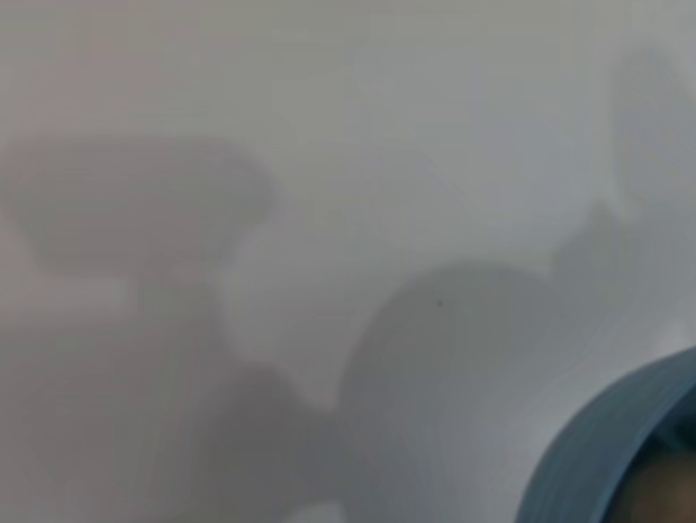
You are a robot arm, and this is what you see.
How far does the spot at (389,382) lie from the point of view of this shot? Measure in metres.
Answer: About 0.285m from the camera.
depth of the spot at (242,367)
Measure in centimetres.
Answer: I'd estimate 26.8cm.
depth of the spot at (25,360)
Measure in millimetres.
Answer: Somewhere near 244mm.
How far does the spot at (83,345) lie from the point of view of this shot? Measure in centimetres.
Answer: Roughly 25.2cm from the viewpoint.
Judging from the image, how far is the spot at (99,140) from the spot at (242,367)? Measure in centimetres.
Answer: About 11.0cm apart.
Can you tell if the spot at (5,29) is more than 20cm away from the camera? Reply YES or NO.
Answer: YES
